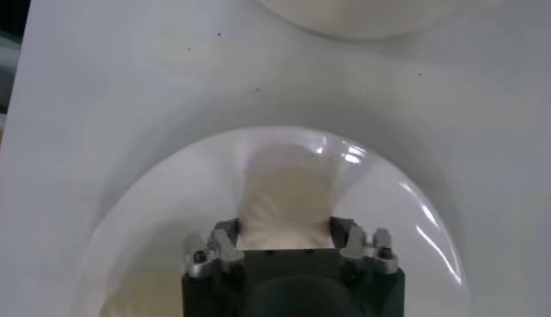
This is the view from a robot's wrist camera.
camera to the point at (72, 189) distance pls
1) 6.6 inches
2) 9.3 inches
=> 2) 9.3 inches
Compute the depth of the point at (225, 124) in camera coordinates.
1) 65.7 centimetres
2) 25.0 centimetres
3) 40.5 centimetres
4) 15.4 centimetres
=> 2) 25.0 centimetres
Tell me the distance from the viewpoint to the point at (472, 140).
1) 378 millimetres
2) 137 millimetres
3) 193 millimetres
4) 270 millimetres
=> 4) 270 millimetres
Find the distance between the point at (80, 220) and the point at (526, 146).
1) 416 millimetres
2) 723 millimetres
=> 1) 416 millimetres
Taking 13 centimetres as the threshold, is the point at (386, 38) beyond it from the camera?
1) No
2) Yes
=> 2) Yes
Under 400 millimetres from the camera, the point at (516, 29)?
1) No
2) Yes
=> 2) Yes
